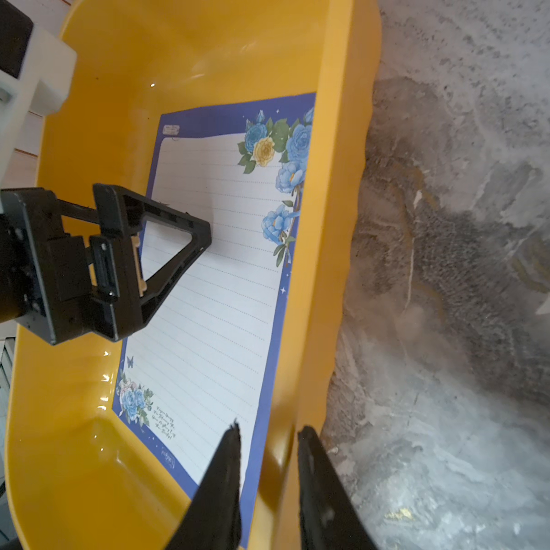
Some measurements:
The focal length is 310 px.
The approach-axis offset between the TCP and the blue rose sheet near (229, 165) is 5.8 inches.
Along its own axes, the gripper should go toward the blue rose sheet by 1.2 inches to the left and 2.2 inches up.
